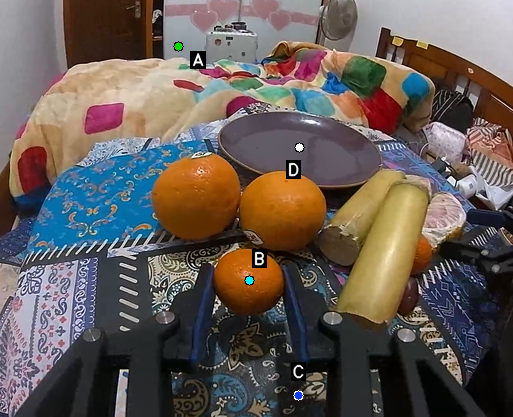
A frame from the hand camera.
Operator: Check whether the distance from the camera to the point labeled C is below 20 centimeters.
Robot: yes
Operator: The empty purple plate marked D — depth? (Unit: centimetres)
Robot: 29.9
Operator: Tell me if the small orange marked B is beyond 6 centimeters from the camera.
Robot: yes
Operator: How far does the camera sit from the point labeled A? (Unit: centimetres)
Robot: 159.1
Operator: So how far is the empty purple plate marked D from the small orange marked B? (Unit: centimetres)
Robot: 23.3
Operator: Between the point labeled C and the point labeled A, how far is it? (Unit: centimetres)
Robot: 212.3
